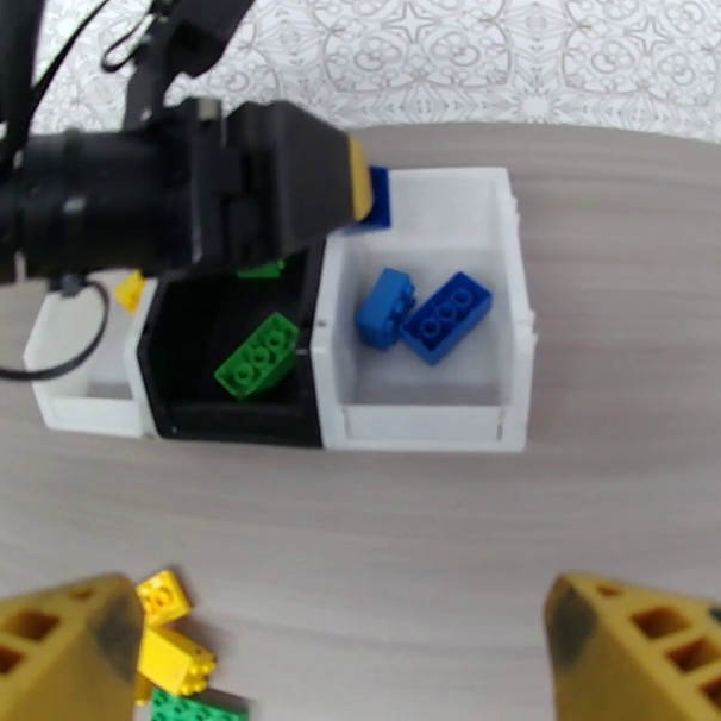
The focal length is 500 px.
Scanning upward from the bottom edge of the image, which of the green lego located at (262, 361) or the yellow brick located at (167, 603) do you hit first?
The yellow brick.
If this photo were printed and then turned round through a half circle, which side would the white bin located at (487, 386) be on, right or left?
Left.
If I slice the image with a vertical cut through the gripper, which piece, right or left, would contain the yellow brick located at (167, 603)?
Left.
